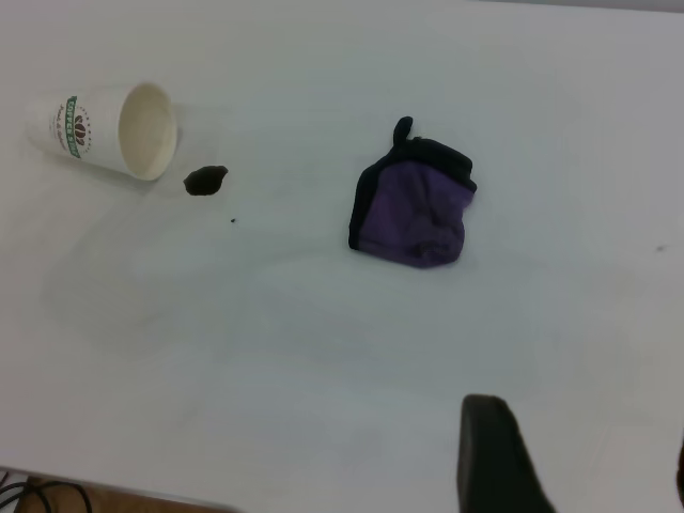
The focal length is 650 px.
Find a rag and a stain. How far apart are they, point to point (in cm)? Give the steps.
Rag: pixel (415, 208), depth ≈ 56.3 cm
Stain: pixel (205, 180), depth ≈ 61.7 cm
Offset in the image plane ≈ 19.5 cm
Depth offset = 61.7 − 56.3 = 5.4 cm
Straight-line distance = √(offset in the image plane² + depth offset²) = √(19.5² + 5.4²) = 20.2 cm
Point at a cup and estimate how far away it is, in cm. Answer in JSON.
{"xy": [108, 128], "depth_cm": 56.2}
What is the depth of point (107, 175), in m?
0.626
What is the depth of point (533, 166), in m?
0.603
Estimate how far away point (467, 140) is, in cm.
62.4
